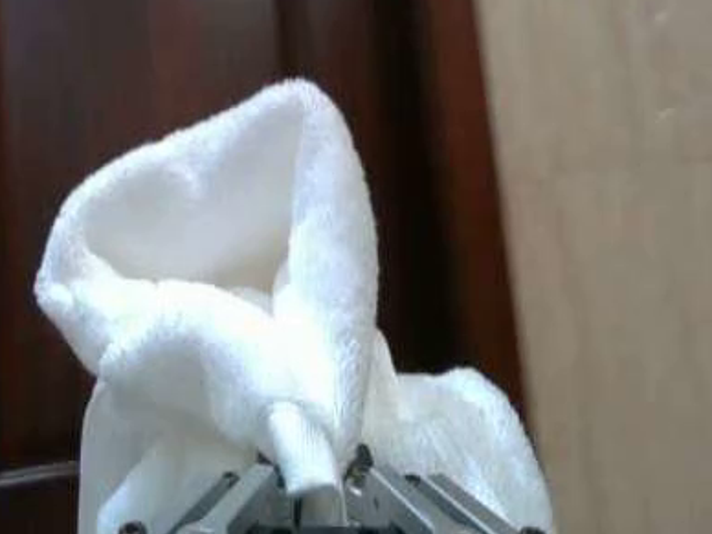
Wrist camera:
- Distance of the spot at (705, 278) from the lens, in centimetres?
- In camera coordinates, the spot at (705, 278) has a depth of 88.0cm.
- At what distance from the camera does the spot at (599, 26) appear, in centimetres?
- The z-distance from the camera to the spot at (599, 26) is 87.9cm.
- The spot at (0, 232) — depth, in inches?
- Measured from the camera, the spot at (0, 232) is 28.1in away.
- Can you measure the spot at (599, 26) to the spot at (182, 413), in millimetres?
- From the spot at (599, 26) to the spot at (182, 413) it is 830mm.
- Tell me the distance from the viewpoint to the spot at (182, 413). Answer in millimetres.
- In camera coordinates, the spot at (182, 413) has a depth of 207mm.
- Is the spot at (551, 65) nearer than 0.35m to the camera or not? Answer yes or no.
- no
